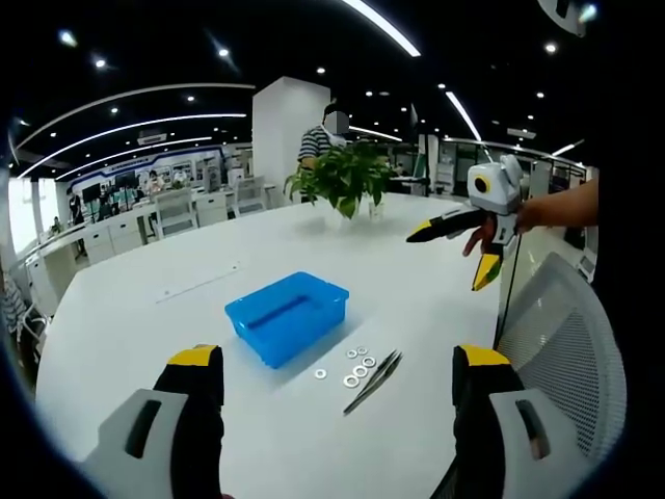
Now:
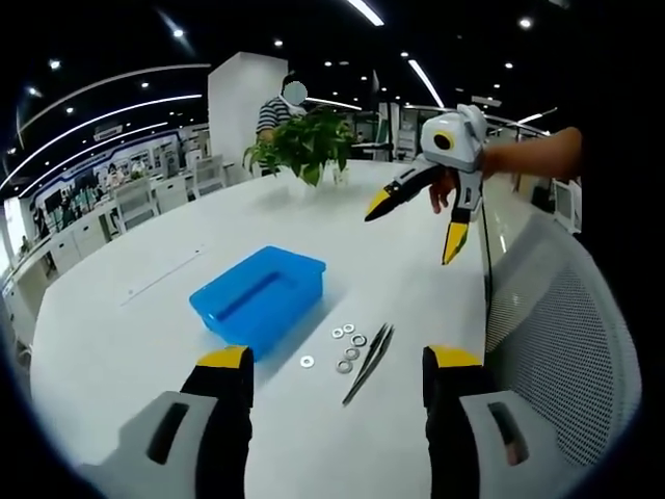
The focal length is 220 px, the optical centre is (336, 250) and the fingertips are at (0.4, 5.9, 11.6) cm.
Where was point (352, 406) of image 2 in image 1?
[353, 416]
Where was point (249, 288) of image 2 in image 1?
[280, 306]
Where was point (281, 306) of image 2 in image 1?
[305, 323]
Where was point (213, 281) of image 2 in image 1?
[248, 295]
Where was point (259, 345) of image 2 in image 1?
[279, 355]
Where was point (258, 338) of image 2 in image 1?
[280, 349]
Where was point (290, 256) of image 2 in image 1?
[319, 282]
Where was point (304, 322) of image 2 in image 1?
[324, 341]
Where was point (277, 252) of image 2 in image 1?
[308, 277]
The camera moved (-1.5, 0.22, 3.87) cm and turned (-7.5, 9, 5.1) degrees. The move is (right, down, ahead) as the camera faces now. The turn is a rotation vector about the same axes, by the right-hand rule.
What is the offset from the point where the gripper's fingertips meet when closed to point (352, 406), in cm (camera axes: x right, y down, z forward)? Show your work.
Same point in image 1: (353, 416)
Lens distortion: too large to triangulate
Depth by eye ~ 17.7 cm
Right of the camera ~ 1.5 cm
Down from the camera ~ 15.4 cm
From the fingertips = (right, down, depth) - fingertips = (1.5, 15.4, 17.7) - (0.4, 5.9, 11.6) = (1.1, 9.5, 6.1) cm
Between the fingers? no
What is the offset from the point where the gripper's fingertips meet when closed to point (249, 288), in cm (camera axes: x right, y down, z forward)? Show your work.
Same point in image 1: (280, 306)
Lens distortion: small
With the camera's turn undone = (280, 306) rotated by (7.5, -9, -5.1) degrees = (248, 285)
Disparity in y = 285 - 288 = -3 px, too small to triangulate
Depth by eye ~ 33.1 cm
Right of the camera ~ -14.0 cm
Down from the camera ~ 6.1 cm
From the fingertips = (right, down, depth) - fingertips = (-14.0, 6.1, 33.1) - (0.4, 5.9, 11.6) = (-14.4, 0.2, 21.5) cm
Between the fingers? no
